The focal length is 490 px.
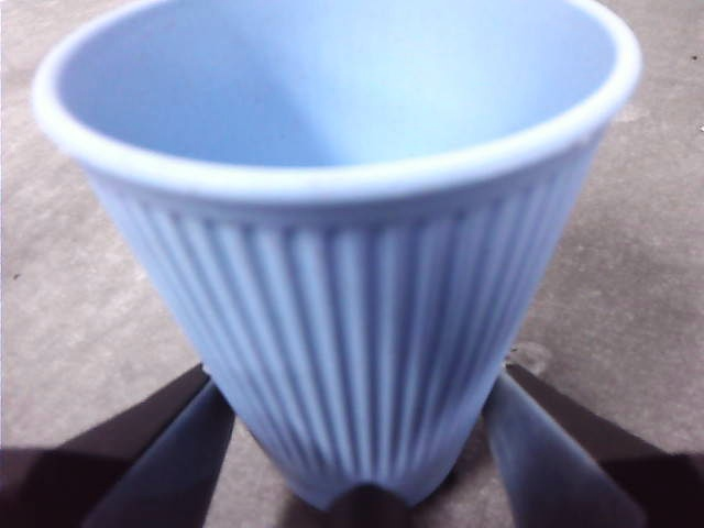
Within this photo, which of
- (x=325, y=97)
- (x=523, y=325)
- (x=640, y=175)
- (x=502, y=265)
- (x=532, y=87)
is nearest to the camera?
(x=502, y=265)

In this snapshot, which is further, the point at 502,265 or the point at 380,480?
the point at 380,480

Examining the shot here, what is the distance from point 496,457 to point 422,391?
53 mm

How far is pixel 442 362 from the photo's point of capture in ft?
0.235

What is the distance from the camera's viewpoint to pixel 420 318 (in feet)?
0.204

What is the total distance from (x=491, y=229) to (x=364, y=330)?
2.0cm

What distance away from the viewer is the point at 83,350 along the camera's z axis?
192mm

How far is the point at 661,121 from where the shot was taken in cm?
21.9

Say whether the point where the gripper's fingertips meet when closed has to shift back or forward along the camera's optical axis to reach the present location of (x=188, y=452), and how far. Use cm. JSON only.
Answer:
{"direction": "back", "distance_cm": 3.7}

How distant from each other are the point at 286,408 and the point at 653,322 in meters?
0.125

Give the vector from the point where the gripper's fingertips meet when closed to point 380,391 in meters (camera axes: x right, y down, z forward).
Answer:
(0.003, -0.007, -0.061)

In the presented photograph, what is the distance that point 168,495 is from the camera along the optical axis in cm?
9.0

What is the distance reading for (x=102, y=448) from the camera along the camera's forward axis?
7.9cm

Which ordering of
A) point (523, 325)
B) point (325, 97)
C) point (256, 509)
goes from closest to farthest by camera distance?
point (325, 97) < point (256, 509) < point (523, 325)

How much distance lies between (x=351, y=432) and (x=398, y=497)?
1.52 inches

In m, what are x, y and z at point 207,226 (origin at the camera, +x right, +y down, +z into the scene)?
(-0.016, -0.004, 0.052)

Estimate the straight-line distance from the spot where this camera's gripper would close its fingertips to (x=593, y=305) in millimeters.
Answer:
81

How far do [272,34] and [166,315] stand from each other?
13.5 centimetres

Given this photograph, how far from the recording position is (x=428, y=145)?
10.4cm

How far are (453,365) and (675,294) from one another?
0.120 metres

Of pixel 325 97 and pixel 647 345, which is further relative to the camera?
pixel 647 345

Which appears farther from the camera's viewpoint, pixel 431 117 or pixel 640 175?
pixel 640 175

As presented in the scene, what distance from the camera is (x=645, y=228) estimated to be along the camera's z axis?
17.9 cm

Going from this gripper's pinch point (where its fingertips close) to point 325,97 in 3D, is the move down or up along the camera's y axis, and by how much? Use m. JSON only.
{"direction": "up", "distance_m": 0.061}

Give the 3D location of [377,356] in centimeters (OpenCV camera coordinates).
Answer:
(0.2, 1.3, 6.7)

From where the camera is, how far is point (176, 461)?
3.64 inches

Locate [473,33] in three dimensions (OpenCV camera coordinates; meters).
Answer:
(0.020, -0.041, 0.089)
